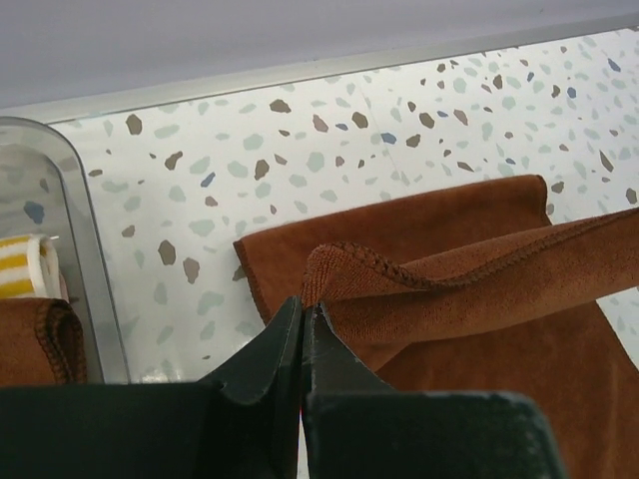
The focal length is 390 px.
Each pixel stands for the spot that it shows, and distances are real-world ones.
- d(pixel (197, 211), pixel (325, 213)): 10.7 cm
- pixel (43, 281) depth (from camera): 23.7 cm
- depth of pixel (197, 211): 31.7 cm
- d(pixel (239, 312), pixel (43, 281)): 12.7 cm
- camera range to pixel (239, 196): 32.9 cm
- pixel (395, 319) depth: 16.0 cm
